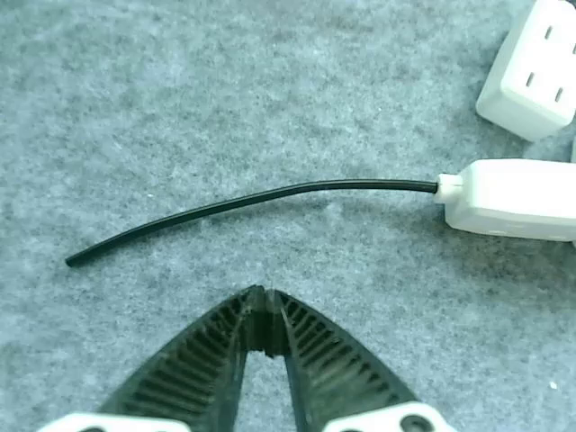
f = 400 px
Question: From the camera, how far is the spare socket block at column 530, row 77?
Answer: Close to 0.147 m.

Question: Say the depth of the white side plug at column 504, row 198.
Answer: Somewhere near 0.130 m.

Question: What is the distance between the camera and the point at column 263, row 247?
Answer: Roughly 0.147 m.

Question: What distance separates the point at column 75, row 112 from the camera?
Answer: It's about 0.151 m away.

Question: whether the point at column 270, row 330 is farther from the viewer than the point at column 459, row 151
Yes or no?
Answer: no

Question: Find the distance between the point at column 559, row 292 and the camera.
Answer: It's roughly 0.152 m from the lens.

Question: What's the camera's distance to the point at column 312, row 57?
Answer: 0.162 m.

